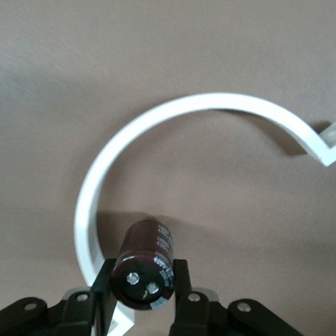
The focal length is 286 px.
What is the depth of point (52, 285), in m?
0.197
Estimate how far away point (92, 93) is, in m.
0.167
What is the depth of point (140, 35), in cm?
16.0
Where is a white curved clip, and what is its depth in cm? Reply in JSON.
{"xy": [135, 128], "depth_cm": 14.8}
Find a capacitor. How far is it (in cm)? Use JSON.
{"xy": [144, 267], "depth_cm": 13.1}
